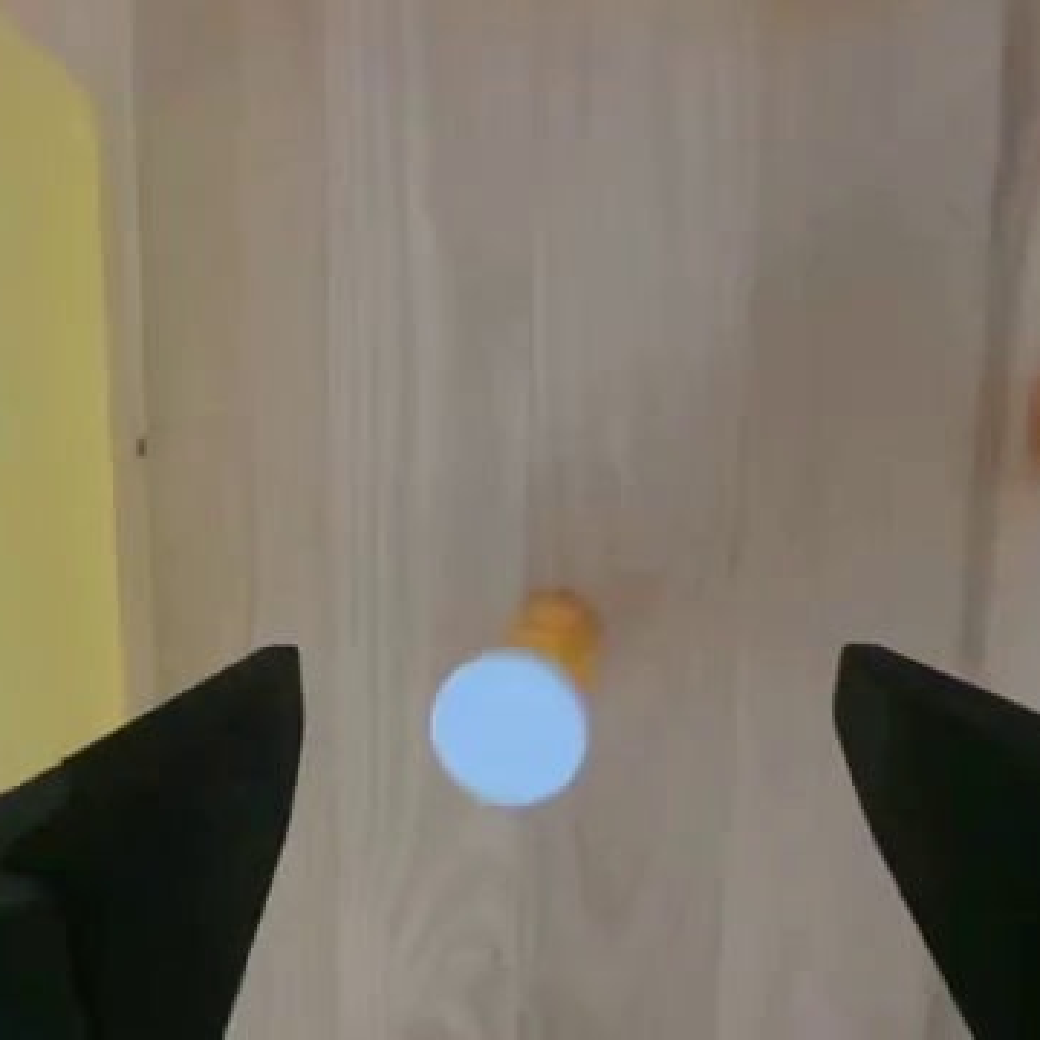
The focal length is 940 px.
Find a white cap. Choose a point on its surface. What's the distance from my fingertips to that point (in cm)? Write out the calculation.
Where the fingertips would meet: pixel (577, 692), depth ~ 11.0 cm
White cap: pixel (512, 735), depth ~ 15.4 cm
Forward = object depth - fingertip depth = 15.4 - 11.0 = 4.4 cm
Right of the fingertips ~ -0.6 cm
Down from the fingertips ~ 1.5 cm
Distance = sqrt(forward**2 + right**2 + down**2) = sqrt(4.4**2 + (-0.6)**2 + 1.5**2) = 4.7 cm
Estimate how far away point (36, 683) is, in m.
0.240
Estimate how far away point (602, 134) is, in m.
0.198
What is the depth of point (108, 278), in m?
0.223
